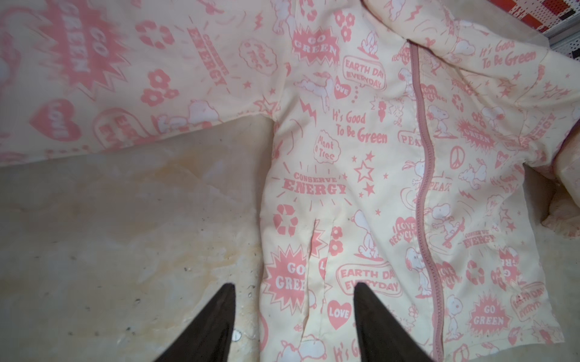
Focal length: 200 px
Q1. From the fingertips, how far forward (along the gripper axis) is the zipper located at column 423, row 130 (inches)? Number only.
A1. 9

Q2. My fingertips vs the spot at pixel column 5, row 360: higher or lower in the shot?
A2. higher

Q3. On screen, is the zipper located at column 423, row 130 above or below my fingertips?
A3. above

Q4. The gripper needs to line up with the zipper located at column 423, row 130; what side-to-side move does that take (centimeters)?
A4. right by 18

